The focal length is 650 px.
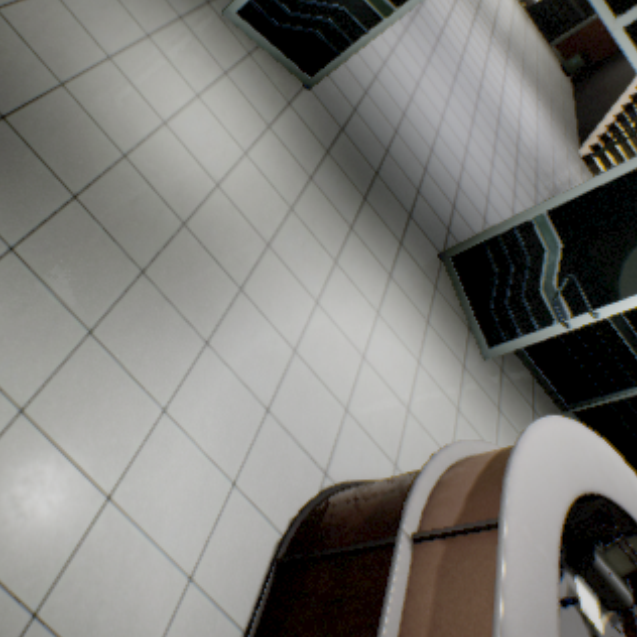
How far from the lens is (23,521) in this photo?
7.42 ft

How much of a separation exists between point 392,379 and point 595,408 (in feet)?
9.71

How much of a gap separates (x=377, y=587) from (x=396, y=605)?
173mm

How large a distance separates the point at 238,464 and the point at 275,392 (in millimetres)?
535

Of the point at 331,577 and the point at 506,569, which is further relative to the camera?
the point at 331,577

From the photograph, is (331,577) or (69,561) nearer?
(69,561)

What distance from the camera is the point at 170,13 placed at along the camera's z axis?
4239 millimetres

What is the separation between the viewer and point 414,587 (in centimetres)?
253

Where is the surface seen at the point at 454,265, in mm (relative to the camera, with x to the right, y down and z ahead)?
(1167, -510, 6015)

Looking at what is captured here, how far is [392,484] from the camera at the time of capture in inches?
128

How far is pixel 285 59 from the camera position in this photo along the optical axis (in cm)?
514

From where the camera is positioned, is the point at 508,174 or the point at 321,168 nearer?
the point at 321,168

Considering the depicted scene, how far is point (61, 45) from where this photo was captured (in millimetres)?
3282

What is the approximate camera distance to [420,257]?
5777 mm

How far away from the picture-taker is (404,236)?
18.7ft

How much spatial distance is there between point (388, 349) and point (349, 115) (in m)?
2.36

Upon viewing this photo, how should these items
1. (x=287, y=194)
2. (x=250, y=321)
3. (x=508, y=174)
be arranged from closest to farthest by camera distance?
(x=250, y=321), (x=287, y=194), (x=508, y=174)

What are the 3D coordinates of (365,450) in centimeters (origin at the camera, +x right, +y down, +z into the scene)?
(25, 77, 406)

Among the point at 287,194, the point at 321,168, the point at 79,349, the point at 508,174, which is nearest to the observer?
the point at 79,349

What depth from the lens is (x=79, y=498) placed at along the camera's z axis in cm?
246

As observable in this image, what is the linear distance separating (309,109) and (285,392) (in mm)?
2684

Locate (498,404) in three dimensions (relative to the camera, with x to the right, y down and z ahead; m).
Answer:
(1.44, 0.68, 5.78)

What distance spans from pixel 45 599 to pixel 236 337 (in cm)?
165
